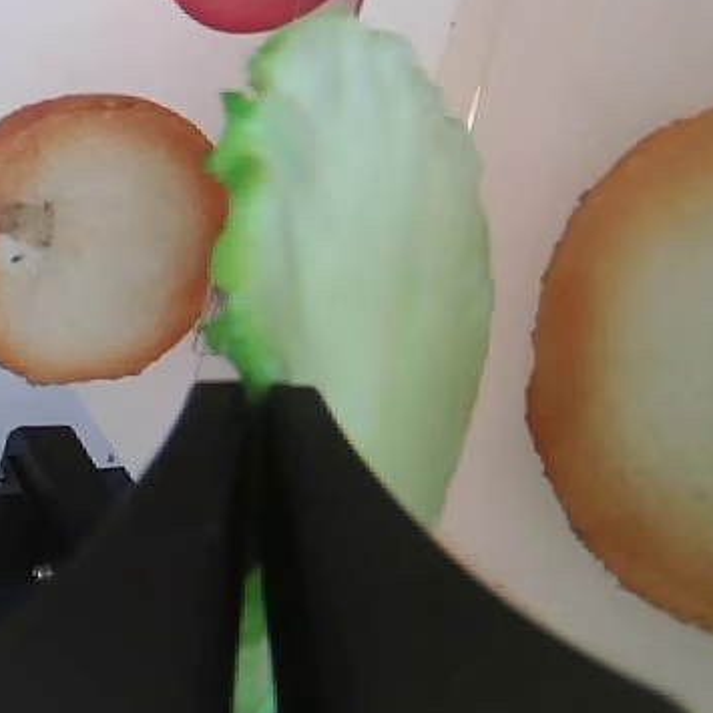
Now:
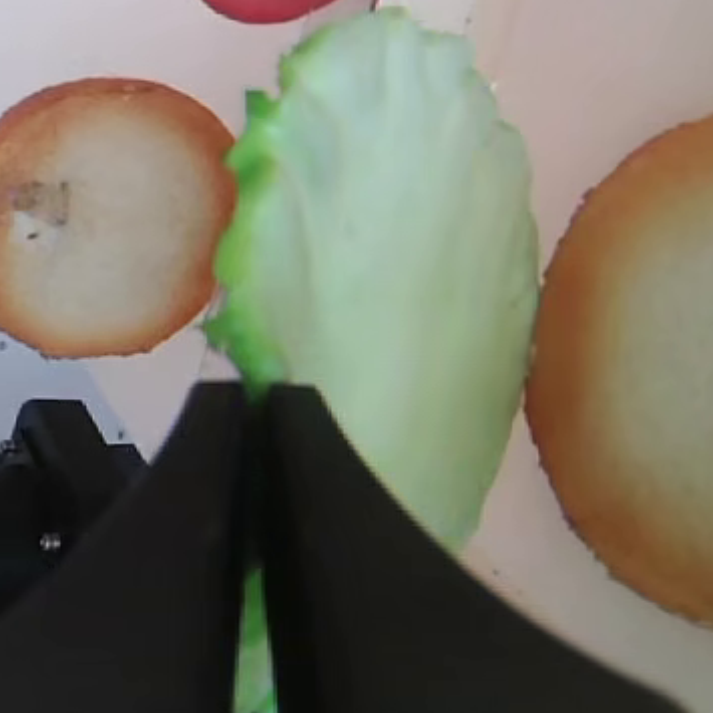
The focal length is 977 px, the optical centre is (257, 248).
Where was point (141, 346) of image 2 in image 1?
[130, 369]
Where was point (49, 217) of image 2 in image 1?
[32, 239]
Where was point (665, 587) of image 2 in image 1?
[680, 597]
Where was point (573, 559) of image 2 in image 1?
[582, 570]
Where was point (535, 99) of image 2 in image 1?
[523, 102]
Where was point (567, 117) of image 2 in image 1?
[557, 119]
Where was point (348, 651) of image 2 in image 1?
on the gripper
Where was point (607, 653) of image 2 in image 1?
[621, 666]
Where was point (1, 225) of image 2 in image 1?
out of view
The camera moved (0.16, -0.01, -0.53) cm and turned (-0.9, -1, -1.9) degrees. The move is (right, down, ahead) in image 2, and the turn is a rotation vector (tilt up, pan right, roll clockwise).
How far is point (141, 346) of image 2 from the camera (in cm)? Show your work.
Same point in image 1: (130, 369)
Lens distortion: small
With the camera's turn undone = (130, 369) rotated by (0.9, 1, 1.9) degrees = (144, 349)
Parallax in x = 144 − 141 = 3 px, too small to triangulate
Estimated depth ≈ 32.9 cm
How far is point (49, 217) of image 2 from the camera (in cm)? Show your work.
Same point in image 1: (32, 239)
Lens distortion: small
With the camera's turn undone = (32, 239) rotated by (0.9, 1, 1.9) degrees = (50, 217)
Parallax in x = 50 − 49 = 1 px, too small to triangulate
Estimated depth ≈ 29.5 cm
